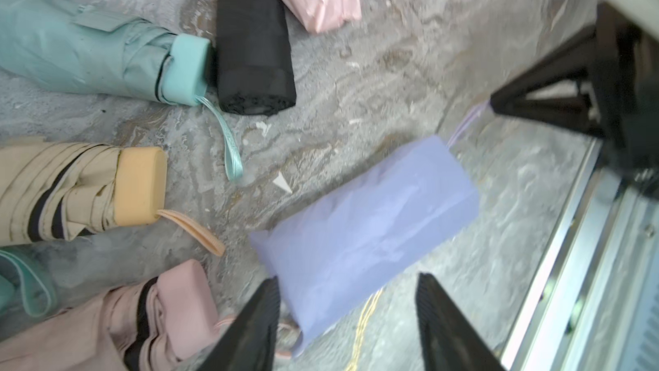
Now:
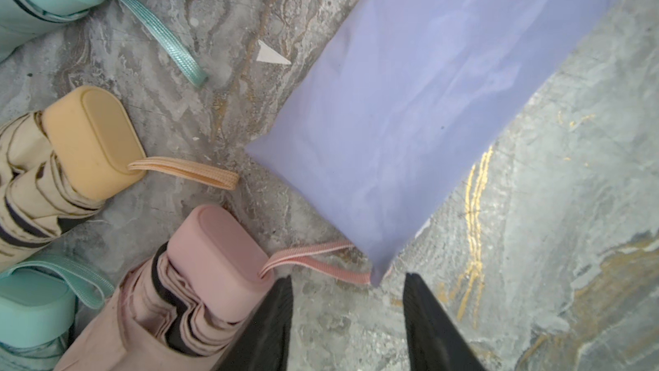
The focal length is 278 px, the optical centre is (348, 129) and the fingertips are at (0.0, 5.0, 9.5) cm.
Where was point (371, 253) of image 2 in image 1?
[306, 330]
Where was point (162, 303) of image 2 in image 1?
[133, 325]
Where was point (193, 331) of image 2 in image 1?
[150, 355]
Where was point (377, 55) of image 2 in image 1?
[345, 218]
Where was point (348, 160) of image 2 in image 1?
[312, 267]
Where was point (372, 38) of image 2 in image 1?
[346, 211]
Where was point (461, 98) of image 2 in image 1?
[376, 257]
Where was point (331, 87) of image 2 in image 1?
[318, 224]
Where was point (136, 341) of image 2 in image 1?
[101, 349]
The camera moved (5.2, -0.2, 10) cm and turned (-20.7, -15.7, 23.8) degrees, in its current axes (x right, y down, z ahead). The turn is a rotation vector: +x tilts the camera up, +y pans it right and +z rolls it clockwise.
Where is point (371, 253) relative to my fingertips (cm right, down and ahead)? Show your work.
Match in image 1: (306, 330)
Lens distortion: small, but non-square pixels can throw off triangulation
Depth by eye ≈ 10.9 cm
Right of the camera ≈ 0.9 cm
Down from the camera ≈ 4.5 cm
From the fingertips = (right, down, depth) − fingertips = (0.9, 4.5, 10.9) − (0.0, 5.0, 9.5) = (0.9, -0.5, 1.4) cm
Between the fingers? maybe
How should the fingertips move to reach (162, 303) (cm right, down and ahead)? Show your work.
Match in image 1: (133, 325)
Lens distortion: small
With the camera's turn undone = (133, 325) rotated by (20.7, 15.7, -23.8) degrees = (310, 226)
Parallax in x = 310 − 162 = 148 px
Pixels from centre = 310 − 348 = -38 px
Depth = (focal length × move right − pixels from centre × move ahead) / parallax = (278 × 5.2 − (-38) × 10) / 148 = (1445.6 − (-380)) / 148 = 1825.6 / 148 = 12.3 cm
Right of the camera ≈ -8.2 cm
Down from the camera ≈ 7.2 cm
From the fingertips = (right, down, depth) − fingertips = (-8.2, 7.2, 12.3) − (0.0, 5.0, 9.5) = (-8.2, 2.2, 2.8) cm
Between the fingers? no
